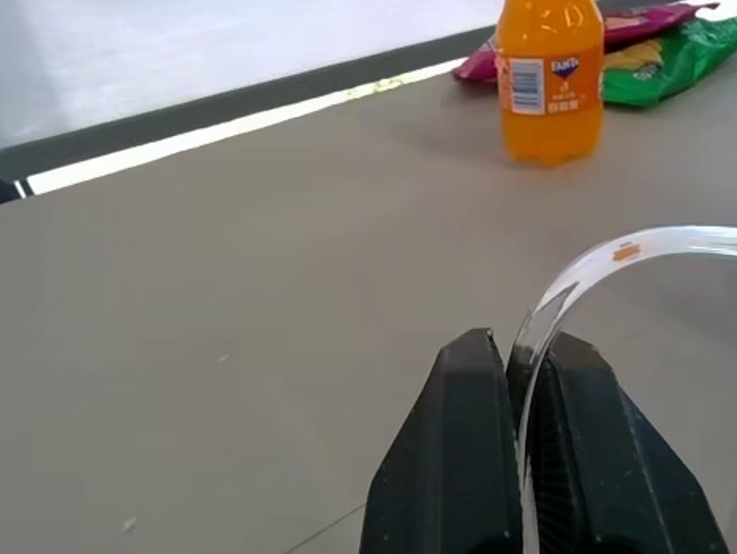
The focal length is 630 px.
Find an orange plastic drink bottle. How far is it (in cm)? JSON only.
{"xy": [552, 60], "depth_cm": 33.6}
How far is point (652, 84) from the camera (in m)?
0.43
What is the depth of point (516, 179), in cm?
36.3
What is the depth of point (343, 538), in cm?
16.7
